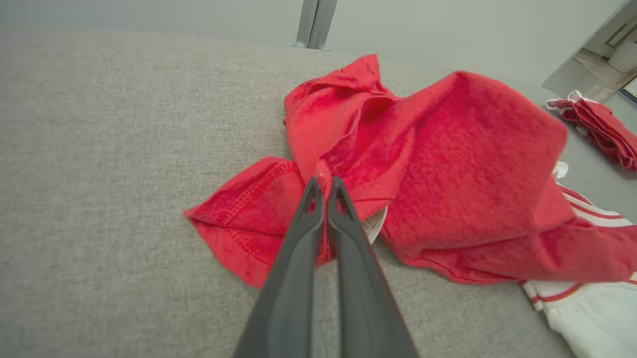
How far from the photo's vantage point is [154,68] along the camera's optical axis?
19.8 centimetres

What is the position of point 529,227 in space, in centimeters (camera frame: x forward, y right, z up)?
(11.3, 10.2, -2.8)

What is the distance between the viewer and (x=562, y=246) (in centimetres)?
12.5

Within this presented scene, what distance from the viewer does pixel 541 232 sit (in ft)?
0.416

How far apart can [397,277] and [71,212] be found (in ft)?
0.586

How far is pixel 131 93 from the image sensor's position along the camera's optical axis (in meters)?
0.174

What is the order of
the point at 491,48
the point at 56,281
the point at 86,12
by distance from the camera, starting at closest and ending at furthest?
the point at 56,281
the point at 86,12
the point at 491,48

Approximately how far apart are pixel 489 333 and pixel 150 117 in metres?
0.255

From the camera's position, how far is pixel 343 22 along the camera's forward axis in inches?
22.52

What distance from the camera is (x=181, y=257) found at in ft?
0.387

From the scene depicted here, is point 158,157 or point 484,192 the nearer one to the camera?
point 484,192

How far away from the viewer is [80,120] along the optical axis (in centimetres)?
15.0

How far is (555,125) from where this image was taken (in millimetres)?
109

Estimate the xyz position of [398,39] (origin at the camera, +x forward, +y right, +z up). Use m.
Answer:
(0.644, 0.216, 0.353)

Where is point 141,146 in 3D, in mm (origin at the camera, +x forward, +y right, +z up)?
(149, -111, 15)

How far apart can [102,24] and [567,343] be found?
0.766 meters

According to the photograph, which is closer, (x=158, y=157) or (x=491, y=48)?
(x=158, y=157)

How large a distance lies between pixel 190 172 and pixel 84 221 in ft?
0.181

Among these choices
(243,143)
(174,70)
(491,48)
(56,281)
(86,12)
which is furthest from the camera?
(491,48)

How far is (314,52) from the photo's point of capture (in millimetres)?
294

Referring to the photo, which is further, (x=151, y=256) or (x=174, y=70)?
(x=174, y=70)

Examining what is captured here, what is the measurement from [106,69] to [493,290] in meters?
0.325

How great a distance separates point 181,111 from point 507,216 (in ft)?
0.694
